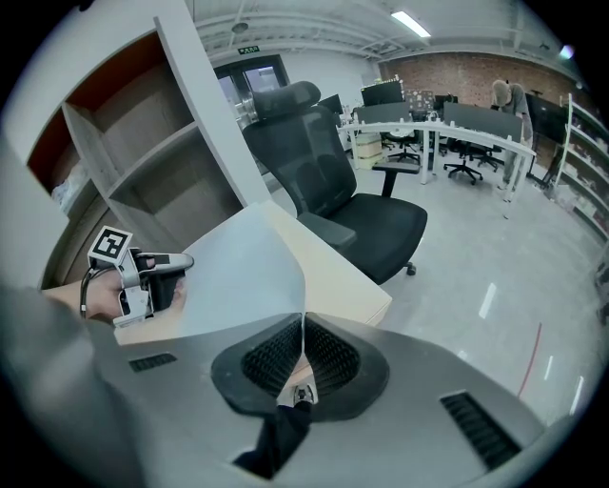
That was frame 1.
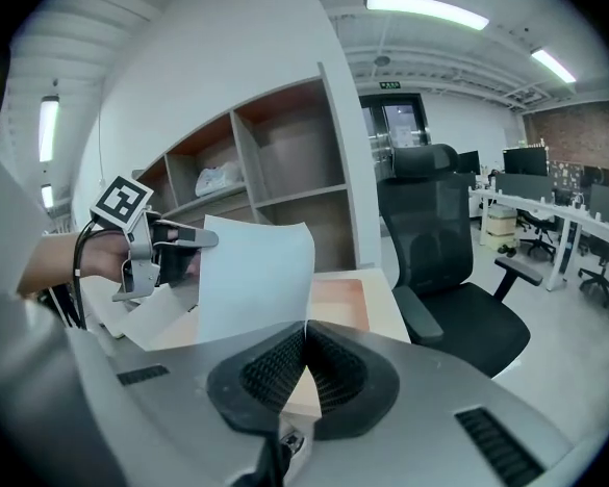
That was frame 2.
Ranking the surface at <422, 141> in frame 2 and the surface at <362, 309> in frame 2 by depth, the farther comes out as the surface at <422, 141> in frame 2.
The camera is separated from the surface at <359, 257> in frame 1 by 21.5 in.
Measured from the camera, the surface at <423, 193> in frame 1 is 54.4 in away.
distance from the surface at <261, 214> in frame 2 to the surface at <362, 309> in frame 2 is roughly 14.2 in
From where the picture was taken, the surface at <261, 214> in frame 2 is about 17.5 in away.
